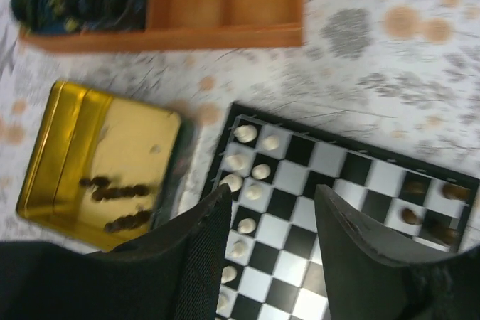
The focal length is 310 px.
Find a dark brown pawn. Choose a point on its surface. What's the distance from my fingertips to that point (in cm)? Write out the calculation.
Where the fingertips would meet: at (273, 190), depth ≈ 14.9 cm
Dark brown pawn: at (453, 192), depth ≈ 31.3 cm
Ahead = object depth − fingertip depth = 31.3 − 14.9 = 16.4 cm
Right of the fingertips ≈ 18.3 cm
Down from the fingertips ≈ 2.2 cm
Straight-line distance = √(ahead² + right² + down²) = √(16.4² + 18.3² + 2.2²) = 24.7 cm
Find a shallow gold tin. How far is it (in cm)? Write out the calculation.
Pixel: (107, 134)
Opposite edges: (78, 239), (121, 97)
Apparent size = √((121 − 78)² + (239 − 97)²) = 148 px
Real size ≈ 17.7 cm
Depth = focal length × real size / apparent size = 310 × 17.7 / 148 = 37.1 cm
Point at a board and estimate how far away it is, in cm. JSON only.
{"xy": [275, 291], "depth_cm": 33.8}
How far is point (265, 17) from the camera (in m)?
0.369
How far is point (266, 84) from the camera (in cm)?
36.9
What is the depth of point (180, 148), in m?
0.335
